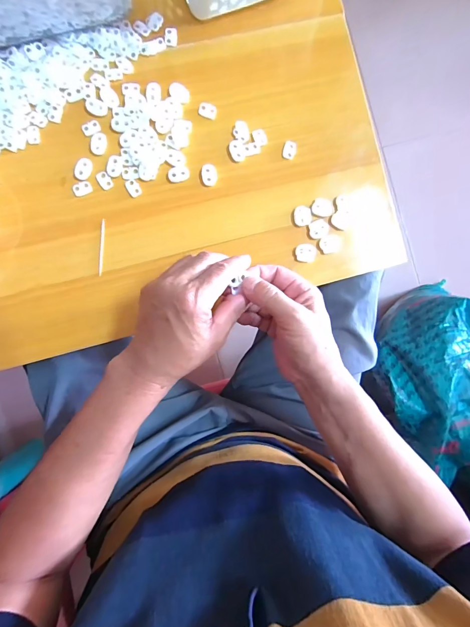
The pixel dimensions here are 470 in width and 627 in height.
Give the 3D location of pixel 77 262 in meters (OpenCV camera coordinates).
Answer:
(-0.171, -0.056, 0.353)

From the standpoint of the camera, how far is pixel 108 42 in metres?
0.353

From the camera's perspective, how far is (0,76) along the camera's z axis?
34.2 centimetres

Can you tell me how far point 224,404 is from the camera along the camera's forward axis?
0.457 metres

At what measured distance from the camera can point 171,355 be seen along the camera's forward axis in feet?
0.917

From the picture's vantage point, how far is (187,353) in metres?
0.279

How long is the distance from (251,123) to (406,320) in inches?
20.79

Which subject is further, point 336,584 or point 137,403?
point 137,403

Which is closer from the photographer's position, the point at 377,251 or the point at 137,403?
the point at 137,403

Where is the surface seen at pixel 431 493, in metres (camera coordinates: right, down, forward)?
(0.187, 0.171, 0.309)

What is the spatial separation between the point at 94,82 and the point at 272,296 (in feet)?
1.004

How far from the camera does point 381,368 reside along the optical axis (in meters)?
0.665

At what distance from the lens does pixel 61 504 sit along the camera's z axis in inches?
10.96

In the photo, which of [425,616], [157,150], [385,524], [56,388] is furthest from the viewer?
[56,388]

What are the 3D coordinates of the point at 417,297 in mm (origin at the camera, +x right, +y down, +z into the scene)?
(423, -38, 754)

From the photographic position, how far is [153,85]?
35.7 centimetres

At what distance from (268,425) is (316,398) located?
0.495ft

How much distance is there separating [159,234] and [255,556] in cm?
31.4

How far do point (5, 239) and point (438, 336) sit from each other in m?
0.731

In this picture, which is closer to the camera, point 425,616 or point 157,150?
point 425,616

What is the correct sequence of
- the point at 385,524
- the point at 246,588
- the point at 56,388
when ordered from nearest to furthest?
the point at 246,588
the point at 385,524
the point at 56,388

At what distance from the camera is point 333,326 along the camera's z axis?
42.0cm

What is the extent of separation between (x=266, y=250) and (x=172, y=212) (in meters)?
0.117
